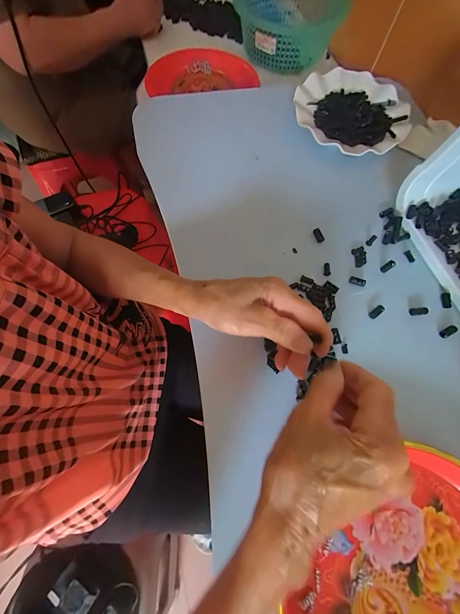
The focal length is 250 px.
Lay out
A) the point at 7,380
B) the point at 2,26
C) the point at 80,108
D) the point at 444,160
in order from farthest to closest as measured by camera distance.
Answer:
the point at 80,108 → the point at 2,26 → the point at 444,160 → the point at 7,380

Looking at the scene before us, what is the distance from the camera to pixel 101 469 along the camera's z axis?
29.0 cm

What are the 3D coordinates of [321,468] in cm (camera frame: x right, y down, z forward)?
(5.1, 9.1, 14.2)

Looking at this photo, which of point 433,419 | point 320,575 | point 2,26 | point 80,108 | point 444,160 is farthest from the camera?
point 80,108

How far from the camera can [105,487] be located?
0.282 meters

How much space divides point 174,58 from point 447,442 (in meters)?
0.828

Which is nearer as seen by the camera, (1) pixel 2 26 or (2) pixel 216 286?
(2) pixel 216 286

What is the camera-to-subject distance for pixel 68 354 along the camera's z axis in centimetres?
22.4

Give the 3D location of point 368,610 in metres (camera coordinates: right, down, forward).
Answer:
(0.112, 0.243, 0.202)

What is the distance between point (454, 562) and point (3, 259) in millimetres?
441

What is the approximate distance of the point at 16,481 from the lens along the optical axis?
0.177m

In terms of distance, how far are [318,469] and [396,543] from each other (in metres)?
0.167

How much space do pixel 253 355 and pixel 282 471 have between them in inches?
5.73

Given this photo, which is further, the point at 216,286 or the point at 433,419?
the point at 433,419

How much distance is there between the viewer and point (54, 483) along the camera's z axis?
0.776ft

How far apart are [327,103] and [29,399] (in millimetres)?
538

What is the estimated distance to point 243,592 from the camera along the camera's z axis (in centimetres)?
12.9

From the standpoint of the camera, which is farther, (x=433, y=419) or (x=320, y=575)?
(x=433, y=419)

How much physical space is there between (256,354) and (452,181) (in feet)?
1.153

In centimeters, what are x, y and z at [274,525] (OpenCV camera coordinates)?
(2.4, 12.0, 13.9)

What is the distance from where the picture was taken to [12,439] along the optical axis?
187mm

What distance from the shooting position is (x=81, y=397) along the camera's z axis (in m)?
0.235

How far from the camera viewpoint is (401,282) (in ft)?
1.031
